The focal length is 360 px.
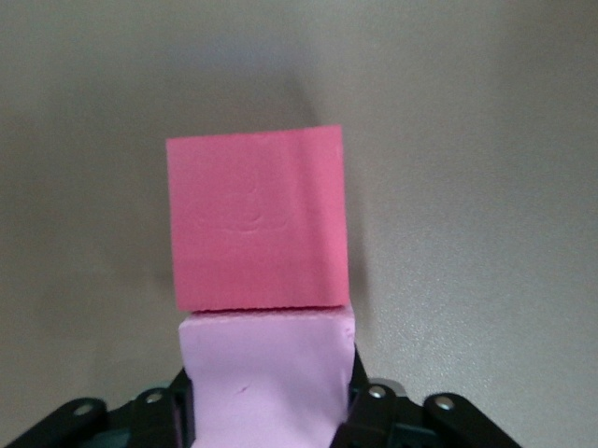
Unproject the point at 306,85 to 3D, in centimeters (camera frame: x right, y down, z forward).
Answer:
(0.2, -6.9, 17.7)

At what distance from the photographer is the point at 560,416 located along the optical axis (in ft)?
0.57

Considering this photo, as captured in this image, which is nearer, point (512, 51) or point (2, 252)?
point (512, 51)

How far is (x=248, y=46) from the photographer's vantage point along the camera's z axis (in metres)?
0.18

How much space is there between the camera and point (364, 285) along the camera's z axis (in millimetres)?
178

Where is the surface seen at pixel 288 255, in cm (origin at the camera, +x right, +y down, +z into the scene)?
(-0.5, 1.0, 12.6)

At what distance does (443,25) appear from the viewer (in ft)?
0.56

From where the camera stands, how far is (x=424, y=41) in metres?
0.17

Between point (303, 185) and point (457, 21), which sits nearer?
point (303, 185)

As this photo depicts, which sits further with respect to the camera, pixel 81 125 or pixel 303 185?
pixel 81 125

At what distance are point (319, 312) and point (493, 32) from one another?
0.15 metres

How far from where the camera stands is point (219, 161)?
12.8 cm

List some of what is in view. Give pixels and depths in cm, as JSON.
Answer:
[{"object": "pink block", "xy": [267, 364], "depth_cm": 12.7}, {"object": "red block", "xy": [257, 229], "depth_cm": 12.7}]

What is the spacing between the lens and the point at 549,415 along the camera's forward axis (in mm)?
174

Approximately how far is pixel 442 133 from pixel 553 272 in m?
0.09

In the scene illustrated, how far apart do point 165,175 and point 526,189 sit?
0.18 metres

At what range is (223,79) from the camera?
180 mm
